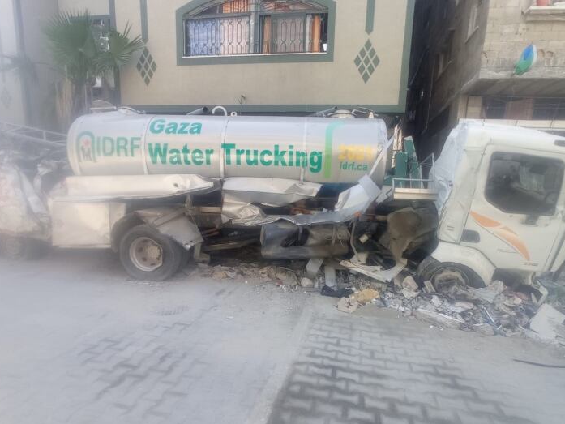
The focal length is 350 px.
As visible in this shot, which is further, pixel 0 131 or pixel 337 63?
pixel 337 63

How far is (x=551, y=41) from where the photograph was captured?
272 inches

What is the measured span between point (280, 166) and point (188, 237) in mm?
1654

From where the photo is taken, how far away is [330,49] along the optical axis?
811 cm

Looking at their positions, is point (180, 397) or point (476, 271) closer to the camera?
point (180, 397)

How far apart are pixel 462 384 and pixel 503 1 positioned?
7.56 m

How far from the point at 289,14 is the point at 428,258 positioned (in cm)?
674

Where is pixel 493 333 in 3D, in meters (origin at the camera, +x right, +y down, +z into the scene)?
(2.35, 1.35, 3.85)

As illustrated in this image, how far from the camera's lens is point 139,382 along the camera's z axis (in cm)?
287

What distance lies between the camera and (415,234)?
4.81 meters

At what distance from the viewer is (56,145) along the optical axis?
6.57 m

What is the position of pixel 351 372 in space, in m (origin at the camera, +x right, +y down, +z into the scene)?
(0.61, 1.41, 3.07)

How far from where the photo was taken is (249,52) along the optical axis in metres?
8.60

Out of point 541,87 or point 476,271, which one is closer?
point 476,271

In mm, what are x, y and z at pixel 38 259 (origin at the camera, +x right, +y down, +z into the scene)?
(-4072, 785, 5959)

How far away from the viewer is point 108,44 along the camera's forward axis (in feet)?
28.5

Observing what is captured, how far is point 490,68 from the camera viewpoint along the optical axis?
7.15 metres

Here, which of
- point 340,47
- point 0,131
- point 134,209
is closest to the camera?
point 134,209

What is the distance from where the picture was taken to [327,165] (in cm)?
498

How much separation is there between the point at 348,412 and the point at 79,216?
451 centimetres

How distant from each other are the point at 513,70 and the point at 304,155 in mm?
5337

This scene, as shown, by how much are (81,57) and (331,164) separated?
6.84 metres

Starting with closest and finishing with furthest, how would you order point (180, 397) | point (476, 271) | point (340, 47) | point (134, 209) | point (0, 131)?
point (180, 397) → point (476, 271) → point (134, 209) → point (0, 131) → point (340, 47)
